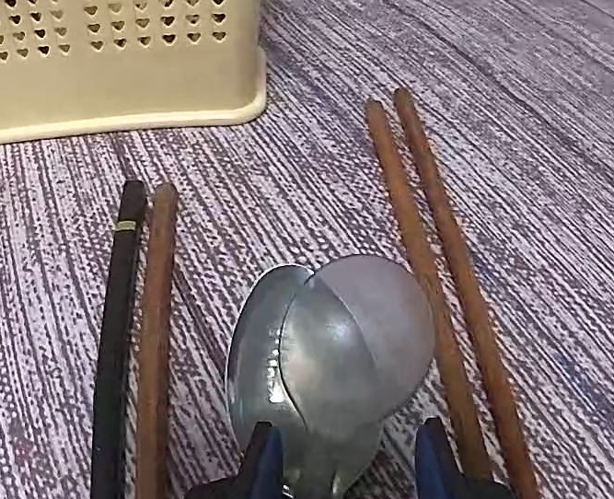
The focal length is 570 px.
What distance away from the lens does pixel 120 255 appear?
161 millimetres

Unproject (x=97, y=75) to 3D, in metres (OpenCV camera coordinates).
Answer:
(-0.078, -0.065, 0.193)

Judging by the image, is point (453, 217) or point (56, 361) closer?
point (56, 361)

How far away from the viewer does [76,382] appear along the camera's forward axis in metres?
0.138

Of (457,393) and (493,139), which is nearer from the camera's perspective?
(457,393)

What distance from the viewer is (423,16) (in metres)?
0.287

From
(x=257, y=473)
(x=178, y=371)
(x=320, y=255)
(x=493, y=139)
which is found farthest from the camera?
(x=493, y=139)

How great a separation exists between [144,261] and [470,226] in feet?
0.341

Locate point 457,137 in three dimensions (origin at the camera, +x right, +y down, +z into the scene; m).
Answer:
(0.058, -0.044, 0.213)

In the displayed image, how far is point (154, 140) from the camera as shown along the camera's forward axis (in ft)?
0.672

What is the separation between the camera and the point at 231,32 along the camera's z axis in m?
0.186

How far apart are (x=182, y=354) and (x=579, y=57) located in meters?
0.263

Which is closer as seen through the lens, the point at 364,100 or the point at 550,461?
the point at 550,461

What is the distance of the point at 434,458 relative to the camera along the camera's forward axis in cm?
10.0

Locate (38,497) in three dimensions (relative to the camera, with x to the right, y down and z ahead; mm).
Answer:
(-66, 58, 116)

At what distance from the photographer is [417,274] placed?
163 mm

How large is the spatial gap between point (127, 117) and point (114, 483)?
0.461 ft

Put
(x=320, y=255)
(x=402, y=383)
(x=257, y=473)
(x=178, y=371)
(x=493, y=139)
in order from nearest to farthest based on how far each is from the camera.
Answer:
1. (x=257, y=473)
2. (x=402, y=383)
3. (x=178, y=371)
4. (x=320, y=255)
5. (x=493, y=139)

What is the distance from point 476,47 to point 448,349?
0.609 ft

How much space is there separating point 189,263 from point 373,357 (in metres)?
0.070

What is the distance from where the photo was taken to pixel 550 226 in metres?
0.182

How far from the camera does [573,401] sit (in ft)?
0.451
